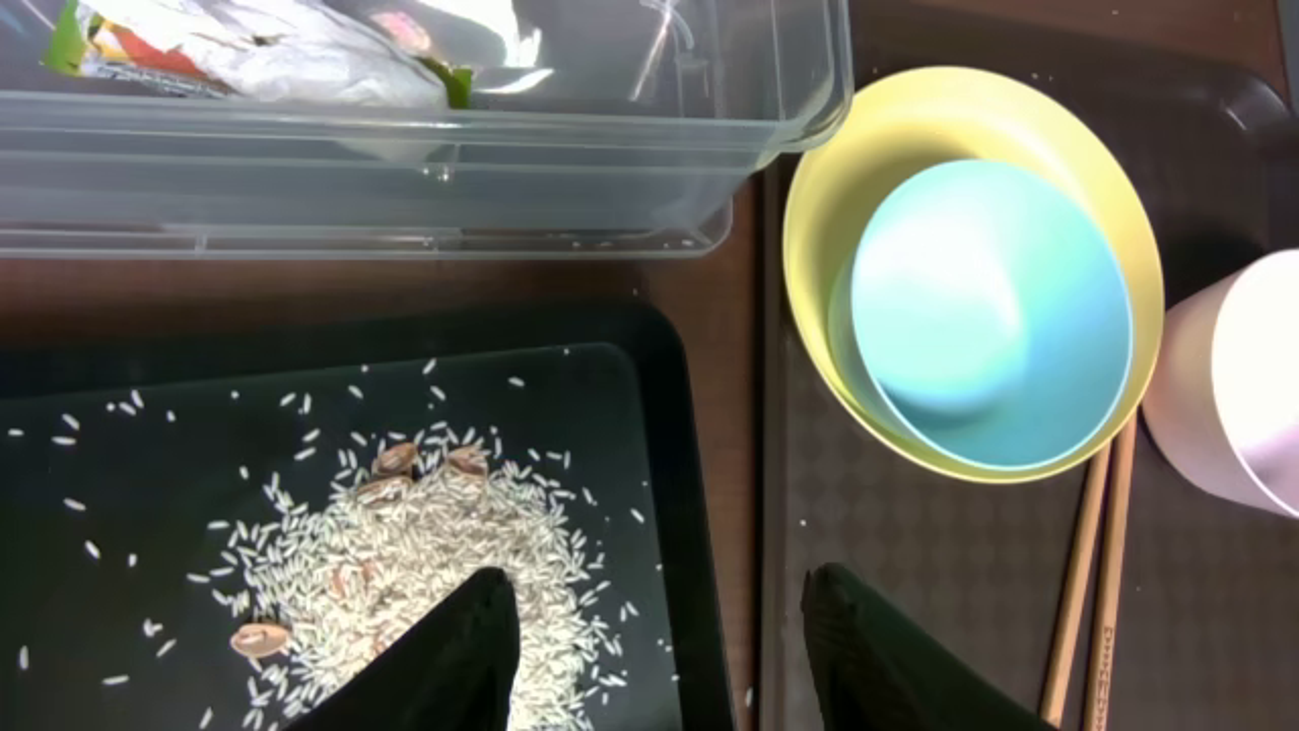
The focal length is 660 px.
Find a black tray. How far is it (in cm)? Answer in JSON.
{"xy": [597, 407], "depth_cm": 26.2}
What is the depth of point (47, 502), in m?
0.220
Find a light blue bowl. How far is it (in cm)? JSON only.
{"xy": [989, 305], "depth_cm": 30.0}
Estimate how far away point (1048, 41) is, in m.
0.328
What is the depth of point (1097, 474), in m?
0.295
